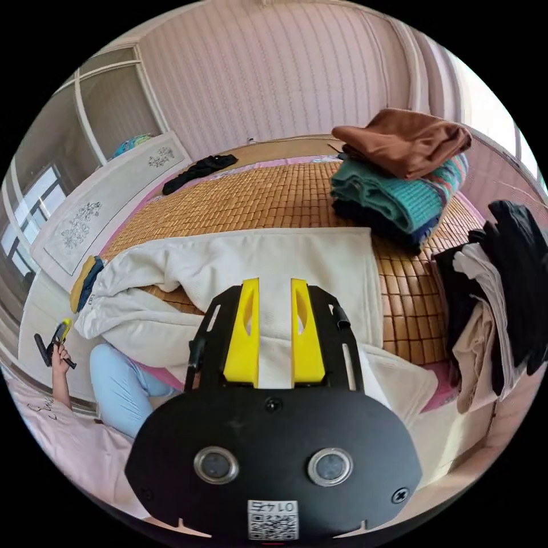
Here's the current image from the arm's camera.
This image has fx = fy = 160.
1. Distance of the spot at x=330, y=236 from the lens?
29.6 cm
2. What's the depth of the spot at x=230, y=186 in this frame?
60.3 cm
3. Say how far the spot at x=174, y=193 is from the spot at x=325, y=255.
103.3 cm
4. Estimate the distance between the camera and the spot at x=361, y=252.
26.5 cm
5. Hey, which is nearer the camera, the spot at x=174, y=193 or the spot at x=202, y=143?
The spot at x=174, y=193
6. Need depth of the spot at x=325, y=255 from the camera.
27.5 cm
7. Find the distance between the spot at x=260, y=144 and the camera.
115.5 cm
